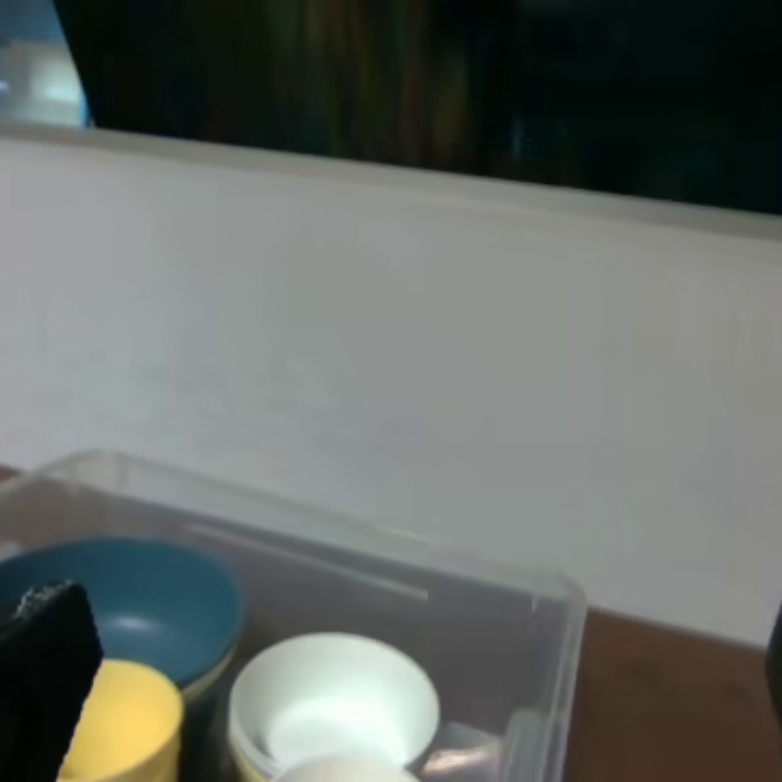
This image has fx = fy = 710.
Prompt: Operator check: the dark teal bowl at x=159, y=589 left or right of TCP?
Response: Left.

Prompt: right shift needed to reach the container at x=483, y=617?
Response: Yes.

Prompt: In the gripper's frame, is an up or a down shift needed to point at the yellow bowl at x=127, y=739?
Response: Down.

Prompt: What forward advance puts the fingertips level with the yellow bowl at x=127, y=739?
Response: ~13 cm.

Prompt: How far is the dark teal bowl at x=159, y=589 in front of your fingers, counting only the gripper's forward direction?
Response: ~31 cm.

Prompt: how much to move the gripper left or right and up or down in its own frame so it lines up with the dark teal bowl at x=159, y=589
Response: Left: 18 cm, down: 25 cm.

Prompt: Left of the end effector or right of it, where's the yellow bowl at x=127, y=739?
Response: Left.

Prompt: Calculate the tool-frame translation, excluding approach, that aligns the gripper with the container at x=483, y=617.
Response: Right: 4 cm, down: 26 cm.

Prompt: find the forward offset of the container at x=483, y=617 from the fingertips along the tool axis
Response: ~29 cm.

